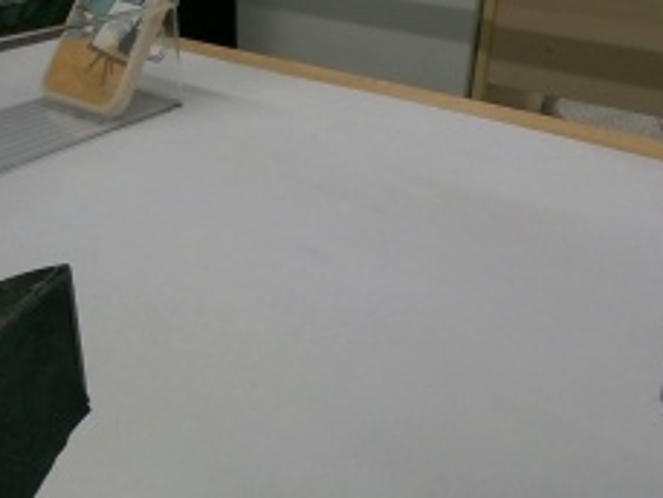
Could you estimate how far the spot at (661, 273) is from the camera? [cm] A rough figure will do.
About 29 centimeters.
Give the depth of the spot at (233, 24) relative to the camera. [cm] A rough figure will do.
164 centimeters from the camera.
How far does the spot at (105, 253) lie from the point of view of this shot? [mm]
It's 289 millimeters away.
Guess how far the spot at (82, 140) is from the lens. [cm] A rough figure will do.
I'd say 40 centimeters.
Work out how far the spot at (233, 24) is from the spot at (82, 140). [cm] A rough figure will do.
Best guess: 134 centimeters.
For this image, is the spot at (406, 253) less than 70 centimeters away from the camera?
Yep.
